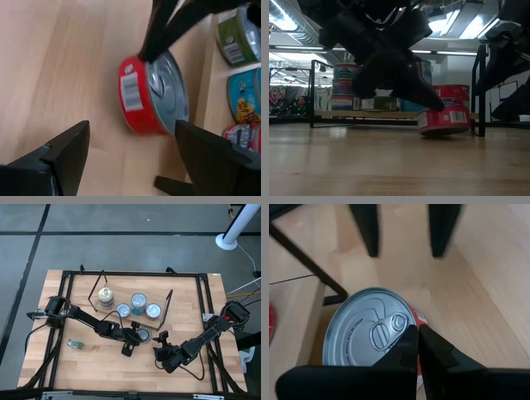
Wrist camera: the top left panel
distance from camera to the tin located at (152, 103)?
I'd estimate 0.139 m.
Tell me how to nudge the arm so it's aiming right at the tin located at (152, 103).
I'd say 0.017 m to the right and 0.002 m up.
